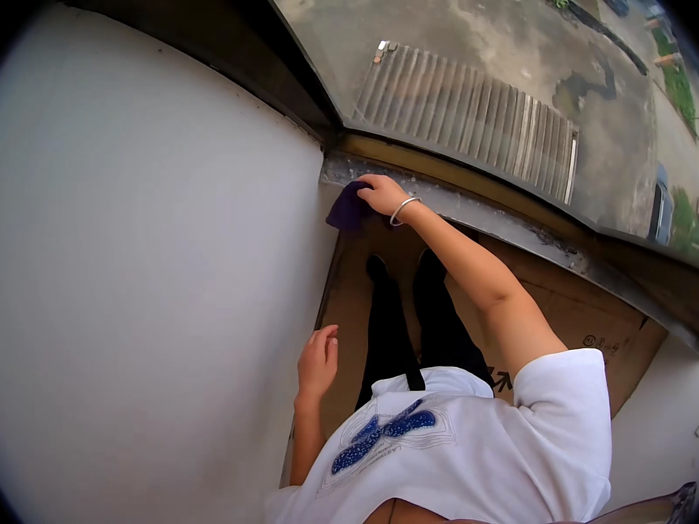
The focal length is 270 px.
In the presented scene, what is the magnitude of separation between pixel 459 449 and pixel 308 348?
333 mm

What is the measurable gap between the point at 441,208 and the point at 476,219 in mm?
87

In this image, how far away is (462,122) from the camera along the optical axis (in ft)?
13.005

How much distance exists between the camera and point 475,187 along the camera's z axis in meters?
0.536

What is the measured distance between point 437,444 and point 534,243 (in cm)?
55.4

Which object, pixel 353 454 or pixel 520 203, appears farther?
pixel 520 203

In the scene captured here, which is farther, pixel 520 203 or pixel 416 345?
pixel 416 345

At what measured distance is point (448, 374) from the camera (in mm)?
482

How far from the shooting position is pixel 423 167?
543 mm

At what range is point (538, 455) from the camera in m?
0.126

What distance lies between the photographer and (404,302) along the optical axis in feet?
3.928

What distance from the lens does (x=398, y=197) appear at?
42.7 cm

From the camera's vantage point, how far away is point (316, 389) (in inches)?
16.47

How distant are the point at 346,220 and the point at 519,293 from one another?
33.0 centimetres

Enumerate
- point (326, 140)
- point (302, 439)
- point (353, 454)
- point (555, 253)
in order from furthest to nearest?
1. point (555, 253)
2. point (326, 140)
3. point (302, 439)
4. point (353, 454)

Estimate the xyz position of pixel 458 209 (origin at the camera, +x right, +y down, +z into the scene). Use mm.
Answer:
(242, -120, 558)

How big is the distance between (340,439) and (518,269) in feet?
4.164

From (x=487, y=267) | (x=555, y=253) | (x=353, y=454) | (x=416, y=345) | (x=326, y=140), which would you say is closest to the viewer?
(x=353, y=454)

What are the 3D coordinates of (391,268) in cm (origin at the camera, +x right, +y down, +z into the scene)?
(20.4, 2.9, 131.0)

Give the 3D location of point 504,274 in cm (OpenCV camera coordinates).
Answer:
(21.4, 1.4, 32.9)

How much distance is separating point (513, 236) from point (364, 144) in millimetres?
403

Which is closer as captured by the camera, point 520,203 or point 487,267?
point 487,267

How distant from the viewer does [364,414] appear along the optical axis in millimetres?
380
